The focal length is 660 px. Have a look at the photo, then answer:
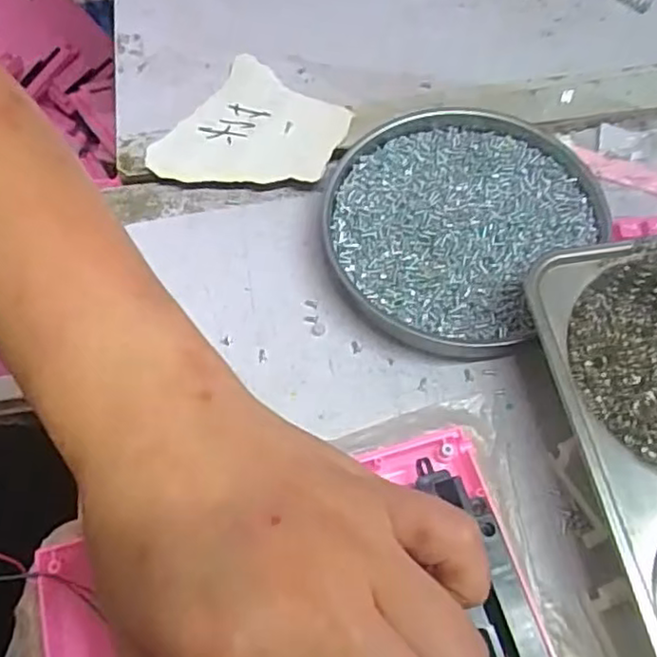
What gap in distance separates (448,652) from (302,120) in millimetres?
289

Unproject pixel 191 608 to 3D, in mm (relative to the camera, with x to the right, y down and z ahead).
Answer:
(-34, 68, 163)

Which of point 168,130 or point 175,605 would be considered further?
point 168,130

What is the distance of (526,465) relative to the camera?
0.295 m

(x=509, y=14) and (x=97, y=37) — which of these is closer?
(x=509, y=14)

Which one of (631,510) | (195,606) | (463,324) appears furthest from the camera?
(463,324)

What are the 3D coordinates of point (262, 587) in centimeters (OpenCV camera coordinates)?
(-1.6, 6.4, 16.4)

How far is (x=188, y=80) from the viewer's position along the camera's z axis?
0.393 metres

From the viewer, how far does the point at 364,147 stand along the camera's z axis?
348mm

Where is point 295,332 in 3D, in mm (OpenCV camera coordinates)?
(-16, 2, 325)

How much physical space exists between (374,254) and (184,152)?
12.1cm

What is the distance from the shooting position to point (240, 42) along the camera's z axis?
40.4 cm

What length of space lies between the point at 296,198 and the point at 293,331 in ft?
0.263

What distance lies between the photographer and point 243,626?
16.0 centimetres

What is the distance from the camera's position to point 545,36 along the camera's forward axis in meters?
0.400

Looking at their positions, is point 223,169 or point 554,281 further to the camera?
point 223,169

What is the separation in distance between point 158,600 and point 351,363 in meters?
0.169

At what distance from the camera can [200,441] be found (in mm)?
191

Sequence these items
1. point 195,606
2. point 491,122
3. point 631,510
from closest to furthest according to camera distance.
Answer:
point 195,606
point 631,510
point 491,122

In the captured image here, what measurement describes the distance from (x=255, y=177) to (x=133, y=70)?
11.6cm

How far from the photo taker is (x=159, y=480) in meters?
0.182

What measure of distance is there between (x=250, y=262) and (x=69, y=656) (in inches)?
7.55

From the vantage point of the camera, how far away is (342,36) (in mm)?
407
